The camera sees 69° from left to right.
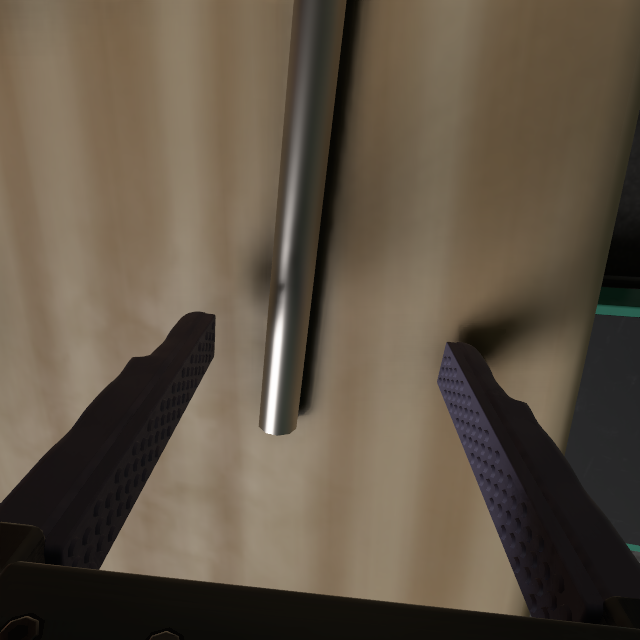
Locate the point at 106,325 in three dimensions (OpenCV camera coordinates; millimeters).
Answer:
(-93, 2, 205)

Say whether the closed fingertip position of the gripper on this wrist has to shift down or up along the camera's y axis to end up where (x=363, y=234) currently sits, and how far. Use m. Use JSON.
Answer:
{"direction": "up", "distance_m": 0.041}

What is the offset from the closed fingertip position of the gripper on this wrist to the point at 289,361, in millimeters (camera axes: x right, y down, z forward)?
(-14, 5, 6)

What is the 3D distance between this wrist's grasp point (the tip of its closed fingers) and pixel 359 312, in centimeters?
2.0

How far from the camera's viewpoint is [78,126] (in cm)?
17.8

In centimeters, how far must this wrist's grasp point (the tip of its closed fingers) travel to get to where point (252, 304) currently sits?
3.8

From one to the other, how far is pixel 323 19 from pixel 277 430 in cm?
14.0

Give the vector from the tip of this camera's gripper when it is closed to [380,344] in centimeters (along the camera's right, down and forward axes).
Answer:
(2.0, -0.1, 1.1)

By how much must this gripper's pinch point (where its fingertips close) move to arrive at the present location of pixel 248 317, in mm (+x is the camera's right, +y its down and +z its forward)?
(-32, -11, 20)

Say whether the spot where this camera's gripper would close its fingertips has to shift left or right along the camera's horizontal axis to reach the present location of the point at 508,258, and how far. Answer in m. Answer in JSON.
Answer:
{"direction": "right", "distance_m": 0.060}

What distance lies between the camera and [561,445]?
18.1 centimetres

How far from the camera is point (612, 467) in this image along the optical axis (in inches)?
27.34

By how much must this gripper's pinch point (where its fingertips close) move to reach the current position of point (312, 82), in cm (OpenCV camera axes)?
(-0.5, -8.1, -2.8)

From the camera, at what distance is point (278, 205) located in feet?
0.52

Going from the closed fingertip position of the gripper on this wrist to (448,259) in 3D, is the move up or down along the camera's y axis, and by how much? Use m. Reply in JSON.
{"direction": "up", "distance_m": 0.031}

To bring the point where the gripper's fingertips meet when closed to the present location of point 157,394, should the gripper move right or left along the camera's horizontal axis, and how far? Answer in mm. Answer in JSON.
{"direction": "left", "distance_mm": 42}

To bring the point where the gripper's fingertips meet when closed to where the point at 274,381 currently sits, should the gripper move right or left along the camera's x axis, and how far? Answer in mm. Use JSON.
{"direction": "left", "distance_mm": 20}

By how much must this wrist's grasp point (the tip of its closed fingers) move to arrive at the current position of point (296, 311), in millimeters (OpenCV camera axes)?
(-11, -13, -1)
